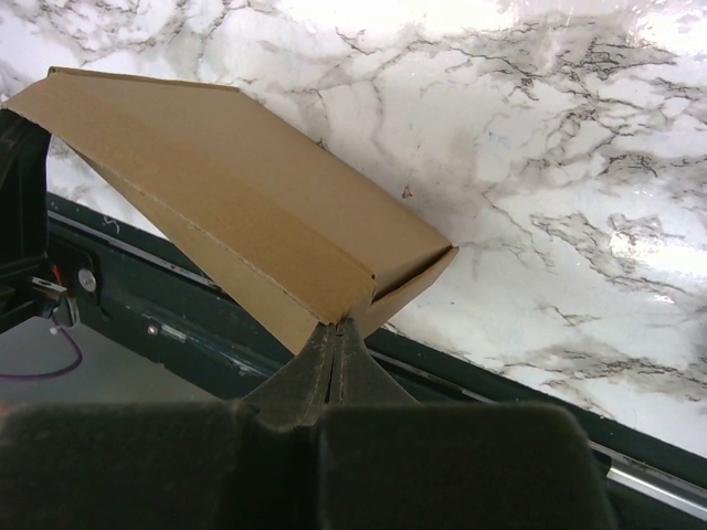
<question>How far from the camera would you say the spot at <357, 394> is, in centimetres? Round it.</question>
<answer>The camera is 8 centimetres from the spot at <357, 394>.</answer>
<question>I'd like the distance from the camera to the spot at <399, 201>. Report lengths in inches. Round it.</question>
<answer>Roughly 11 inches.</answer>
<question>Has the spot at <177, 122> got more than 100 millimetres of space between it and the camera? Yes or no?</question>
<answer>yes</answer>
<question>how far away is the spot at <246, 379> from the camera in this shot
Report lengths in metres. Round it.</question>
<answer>Around 0.43 metres.</answer>
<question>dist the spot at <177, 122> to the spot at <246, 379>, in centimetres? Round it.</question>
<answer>It comes to 29 centimetres.</answer>
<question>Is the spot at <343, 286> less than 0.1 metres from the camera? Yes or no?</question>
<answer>no</answer>
